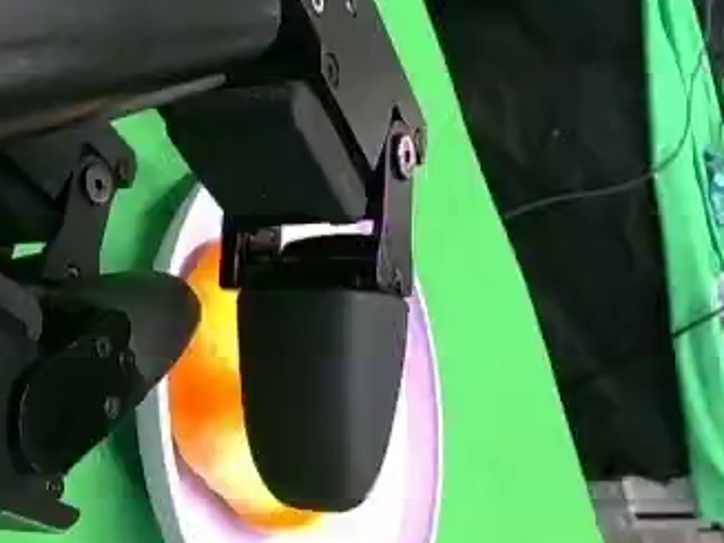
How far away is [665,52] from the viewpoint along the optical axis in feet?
2.80

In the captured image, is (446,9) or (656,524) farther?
(656,524)

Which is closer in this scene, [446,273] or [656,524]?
[446,273]

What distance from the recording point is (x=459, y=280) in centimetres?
51.2

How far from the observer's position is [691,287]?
3.060 feet

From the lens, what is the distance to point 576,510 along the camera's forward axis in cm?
65.7

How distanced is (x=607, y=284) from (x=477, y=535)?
0.54 meters

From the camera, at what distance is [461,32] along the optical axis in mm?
892

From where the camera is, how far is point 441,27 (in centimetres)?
89.9

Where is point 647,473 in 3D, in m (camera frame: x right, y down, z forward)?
(0.334, 0.238, 1.043)

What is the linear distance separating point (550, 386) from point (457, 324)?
17.3cm

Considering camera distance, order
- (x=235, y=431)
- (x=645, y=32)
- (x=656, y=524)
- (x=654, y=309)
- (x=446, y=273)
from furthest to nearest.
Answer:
(x=656, y=524)
(x=654, y=309)
(x=645, y=32)
(x=446, y=273)
(x=235, y=431)

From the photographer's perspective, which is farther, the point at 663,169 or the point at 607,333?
the point at 607,333

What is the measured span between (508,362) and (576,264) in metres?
0.42

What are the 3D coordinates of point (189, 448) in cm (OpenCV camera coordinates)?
(-5.1, 5.2, 25.2)

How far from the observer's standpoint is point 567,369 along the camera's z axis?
1.02m

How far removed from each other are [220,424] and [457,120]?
1.164 ft

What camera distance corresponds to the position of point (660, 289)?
0.94 m

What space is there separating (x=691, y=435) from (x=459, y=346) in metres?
0.60

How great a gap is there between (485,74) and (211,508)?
27.89 inches

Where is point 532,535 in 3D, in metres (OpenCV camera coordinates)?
(0.108, 0.168, 0.559)

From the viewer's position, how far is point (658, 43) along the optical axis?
0.84 meters

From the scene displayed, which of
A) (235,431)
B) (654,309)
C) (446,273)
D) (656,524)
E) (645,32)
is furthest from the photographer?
(656,524)
